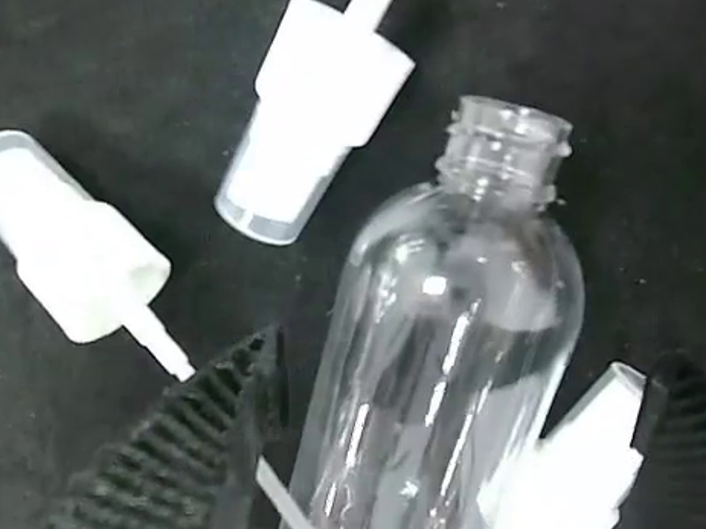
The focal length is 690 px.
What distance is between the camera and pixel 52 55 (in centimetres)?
13.7

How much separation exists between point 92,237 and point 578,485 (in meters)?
0.106

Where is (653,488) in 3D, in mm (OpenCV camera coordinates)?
(39, 29, 92)

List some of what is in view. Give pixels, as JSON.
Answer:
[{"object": "clear uncapped bottle", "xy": [442, 360]}]

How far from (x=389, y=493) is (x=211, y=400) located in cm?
3.4

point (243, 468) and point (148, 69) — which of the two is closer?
point (243, 468)

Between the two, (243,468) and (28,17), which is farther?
(28,17)

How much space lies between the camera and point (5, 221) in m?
0.133

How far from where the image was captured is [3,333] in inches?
6.26

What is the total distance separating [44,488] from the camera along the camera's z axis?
173mm

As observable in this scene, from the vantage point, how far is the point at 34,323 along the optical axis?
0.157 metres

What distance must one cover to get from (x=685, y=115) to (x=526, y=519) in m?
0.084

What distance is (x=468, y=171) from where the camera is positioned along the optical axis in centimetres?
11.5

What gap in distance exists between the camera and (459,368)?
109 millimetres

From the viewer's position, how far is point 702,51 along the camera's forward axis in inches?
4.95

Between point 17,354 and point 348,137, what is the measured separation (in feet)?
0.315

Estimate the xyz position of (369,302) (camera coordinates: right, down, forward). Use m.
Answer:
(0.003, 0.006, 0.113)
